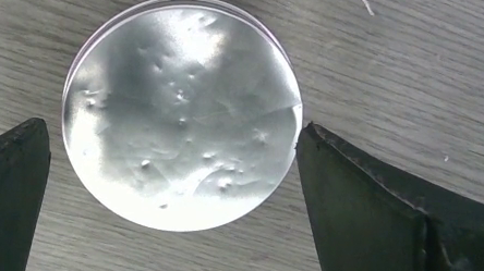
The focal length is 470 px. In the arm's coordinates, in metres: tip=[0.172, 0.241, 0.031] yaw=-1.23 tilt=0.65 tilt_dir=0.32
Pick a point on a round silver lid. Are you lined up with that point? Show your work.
Round silver lid: at (182, 105)
Spot straight below the gripper: (172, 130)
Gap right in the image ≈ 0.004 m
Gap up in the image ≈ 0.008 m
Image right, in the arm's axes = (cos(yaw), sin(yaw)) = (cos(-1.23), sin(-1.23)) = (0.334, -0.942)
Image up, in the arm's axes = (-sin(yaw), cos(yaw)) = (0.942, 0.334)
Move = gap right × image right + gap up × image up = 0.004 × (0.334, -0.942) + 0.008 × (0.942, 0.334) = (0.009, -0.001) m
New position = tip + move = (0.172, 0.241) + (0.009, -0.001) = (0.181, 0.240) m
Length of the move = √(0.009² + (-0.001)²) = 0.009 m
Lined up (within 0.02 m)? 0.009 < 0.02, so yes
